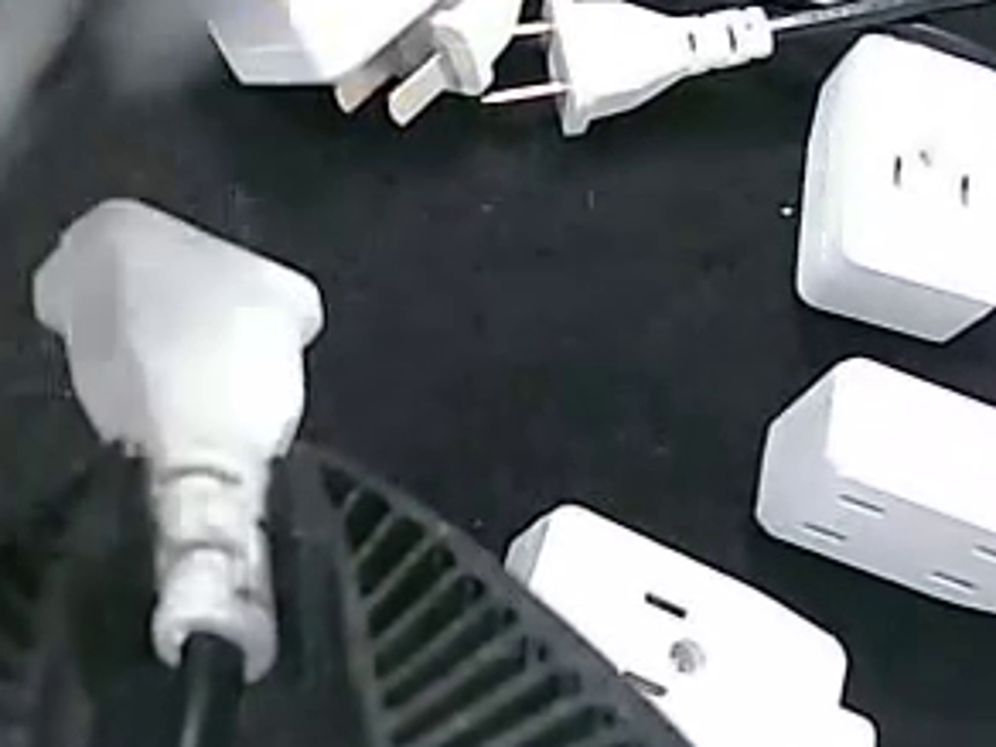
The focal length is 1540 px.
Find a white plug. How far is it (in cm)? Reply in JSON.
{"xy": [902, 479], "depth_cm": 22.5}
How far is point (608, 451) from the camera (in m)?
0.249
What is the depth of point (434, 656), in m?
0.103
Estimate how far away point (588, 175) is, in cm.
27.0
